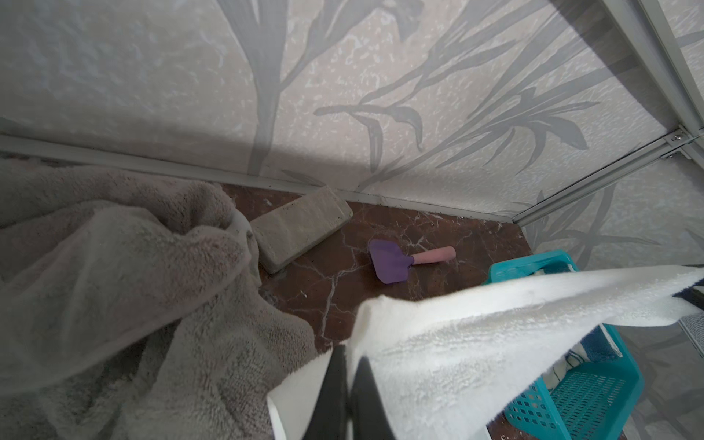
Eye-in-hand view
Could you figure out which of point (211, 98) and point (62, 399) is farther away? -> Point (211, 98)
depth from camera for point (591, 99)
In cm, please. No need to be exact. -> 42 cm
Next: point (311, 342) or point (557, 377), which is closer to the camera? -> Point (311, 342)
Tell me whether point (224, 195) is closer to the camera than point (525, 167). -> Yes
